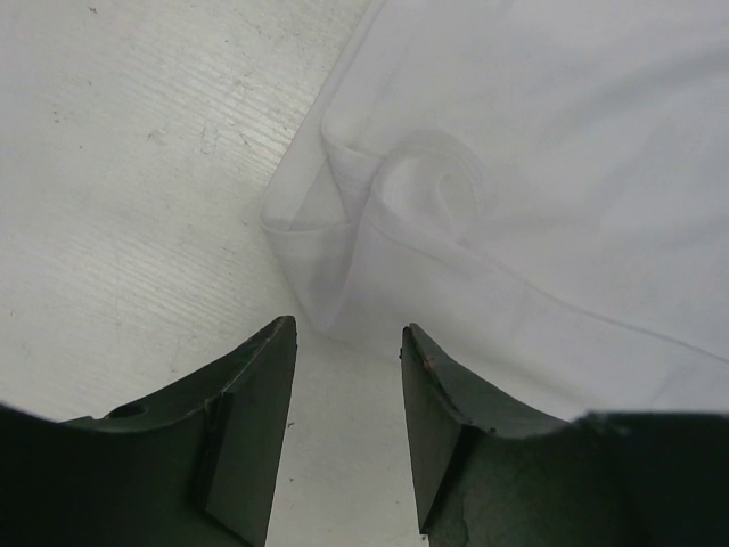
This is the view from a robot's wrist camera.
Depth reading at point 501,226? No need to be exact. Point 501,226 sits about 0.23 metres away.
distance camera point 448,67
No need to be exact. Its depth is about 0.21 metres.
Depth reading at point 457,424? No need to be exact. Approximately 0.07 metres.
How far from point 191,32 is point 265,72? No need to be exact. approx 0.03 metres
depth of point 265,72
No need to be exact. Roughly 0.20 metres from the viewpoint.
